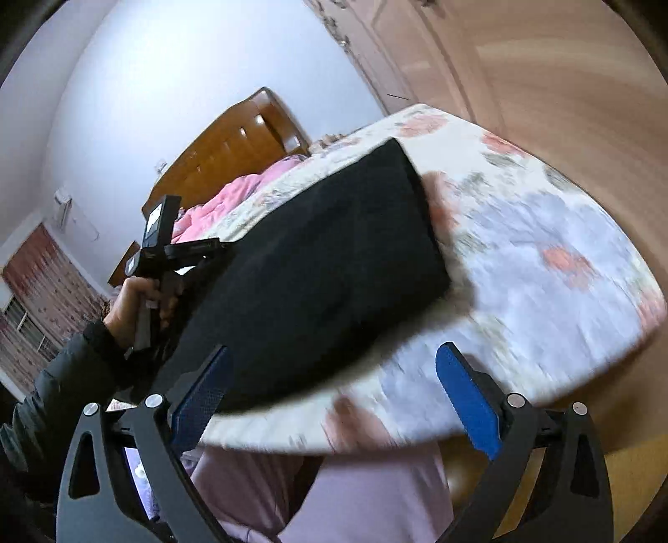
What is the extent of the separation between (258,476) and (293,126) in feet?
6.362

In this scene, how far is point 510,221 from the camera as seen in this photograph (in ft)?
0.485

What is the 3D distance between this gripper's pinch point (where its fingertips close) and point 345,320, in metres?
0.022

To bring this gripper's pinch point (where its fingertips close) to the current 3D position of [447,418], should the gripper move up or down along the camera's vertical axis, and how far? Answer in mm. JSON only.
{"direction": "down", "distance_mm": 29}

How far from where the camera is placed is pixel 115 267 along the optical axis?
2727mm

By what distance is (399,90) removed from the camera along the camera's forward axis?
0.616 meters

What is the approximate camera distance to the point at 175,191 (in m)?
1.889

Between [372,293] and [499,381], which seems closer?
[499,381]

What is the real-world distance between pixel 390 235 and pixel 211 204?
1.712 meters

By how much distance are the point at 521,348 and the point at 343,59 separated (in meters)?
1.944

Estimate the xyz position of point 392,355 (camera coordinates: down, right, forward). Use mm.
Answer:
(44, 31, 138)

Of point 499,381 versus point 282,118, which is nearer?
point 499,381

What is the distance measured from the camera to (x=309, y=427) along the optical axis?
0.435 feet

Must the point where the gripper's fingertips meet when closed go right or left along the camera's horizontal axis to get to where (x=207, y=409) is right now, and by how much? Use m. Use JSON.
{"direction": "left", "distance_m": 0.052}

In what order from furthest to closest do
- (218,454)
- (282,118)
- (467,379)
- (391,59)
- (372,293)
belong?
(282,118) → (391,59) → (218,454) → (372,293) → (467,379)

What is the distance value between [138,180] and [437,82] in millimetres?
2768

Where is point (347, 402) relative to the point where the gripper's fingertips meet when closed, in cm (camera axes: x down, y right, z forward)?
(3.4, 0.5, 0.3)

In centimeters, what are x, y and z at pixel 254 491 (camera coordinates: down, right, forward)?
(30.0, -11.5, 25.4)

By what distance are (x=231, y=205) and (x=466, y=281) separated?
135.9 centimetres

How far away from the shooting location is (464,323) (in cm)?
12.5

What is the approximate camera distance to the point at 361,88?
4.789 feet

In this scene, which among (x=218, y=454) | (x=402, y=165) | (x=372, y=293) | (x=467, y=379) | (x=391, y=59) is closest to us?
(x=467, y=379)

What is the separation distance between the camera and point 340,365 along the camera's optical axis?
0.491 ft

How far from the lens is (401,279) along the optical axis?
0.424 feet

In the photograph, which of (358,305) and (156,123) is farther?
(156,123)

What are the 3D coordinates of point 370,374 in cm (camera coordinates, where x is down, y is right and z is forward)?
(5.5, 1.9, 13.7)

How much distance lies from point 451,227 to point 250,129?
1.867 metres
